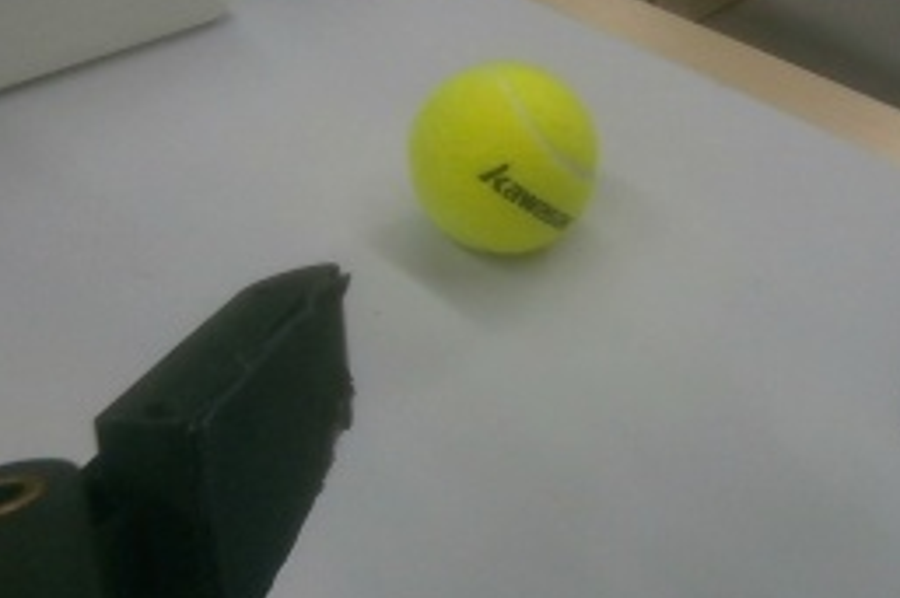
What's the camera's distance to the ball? 24.7 centimetres.
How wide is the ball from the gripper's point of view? 6.5 centimetres.
